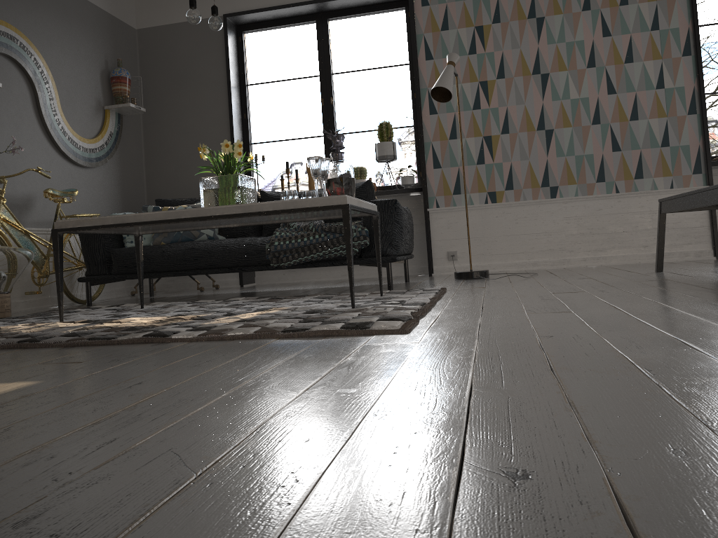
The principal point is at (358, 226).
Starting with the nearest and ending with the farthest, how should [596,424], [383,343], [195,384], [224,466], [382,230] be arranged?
1. [224,466]
2. [596,424]
3. [195,384]
4. [383,343]
5. [382,230]

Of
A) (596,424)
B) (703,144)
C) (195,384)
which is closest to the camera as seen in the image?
(596,424)

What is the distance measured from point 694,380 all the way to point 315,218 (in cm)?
245

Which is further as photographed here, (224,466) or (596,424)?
(596,424)

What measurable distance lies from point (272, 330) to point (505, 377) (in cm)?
102

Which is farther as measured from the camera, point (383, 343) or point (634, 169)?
point (634, 169)

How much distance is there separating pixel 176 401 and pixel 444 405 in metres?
0.52

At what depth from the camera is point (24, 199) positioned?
4.52 meters

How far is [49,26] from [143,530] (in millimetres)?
5215

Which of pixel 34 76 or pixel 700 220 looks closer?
pixel 34 76

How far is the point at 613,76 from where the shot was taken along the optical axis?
5.23 meters

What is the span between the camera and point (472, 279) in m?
4.50

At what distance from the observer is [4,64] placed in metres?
4.43

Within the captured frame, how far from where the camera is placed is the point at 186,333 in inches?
84.3

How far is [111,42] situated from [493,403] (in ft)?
18.8

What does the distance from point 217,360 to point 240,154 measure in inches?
64.7

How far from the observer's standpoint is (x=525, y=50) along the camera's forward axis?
5387 millimetres

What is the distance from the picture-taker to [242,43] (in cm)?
615

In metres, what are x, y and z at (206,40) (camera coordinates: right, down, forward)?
(-1.48, -1.81, 6.02)

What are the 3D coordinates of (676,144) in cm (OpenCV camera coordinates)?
(262, -68, 512)

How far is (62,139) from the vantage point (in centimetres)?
492

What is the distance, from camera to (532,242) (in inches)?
210

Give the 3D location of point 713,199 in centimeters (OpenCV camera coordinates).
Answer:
(168, -13, 294)
